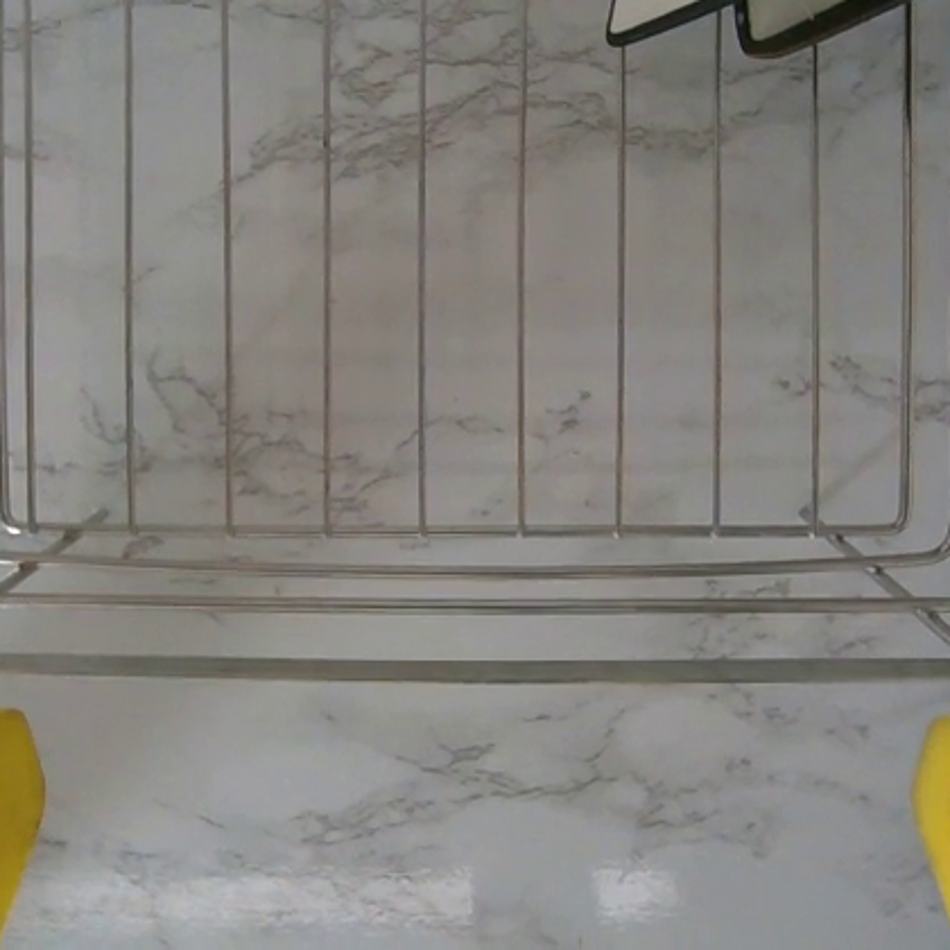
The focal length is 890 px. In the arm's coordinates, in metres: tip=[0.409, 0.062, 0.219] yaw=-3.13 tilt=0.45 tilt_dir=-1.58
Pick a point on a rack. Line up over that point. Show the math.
Rack: at (428, 611)
Going straight down, the gripper lands at: (475, 537)
Offset right in the picture ≈ -0.015 m
Offset up in the picture ≈ -0.022 m
Picture right, in the arm's axes = (cos(yaw), sin(yaw)) = (cos(-3.13), sin(-3.13)) = (-1.000, -0.012)
Picture up, in the arm's axes = (-sin(yaw), cos(yaw)) = (0.012, -1.000)
Move = offset right * picture right + offset up * picture up = -0.015 * (-1.000, -0.012) + (-0.022) * (0.012, -1.000) = (0.015, 0.022) m
Target = tip + move = (0.409, 0.062) + (0.015, 0.022) = (0.424, 0.084) m
Distance to move = sqrt(0.015^2 + 0.022^2) = 0.027 m
Lined up before the move (within 0.02 m)? 0.027 >= 0.02, so no
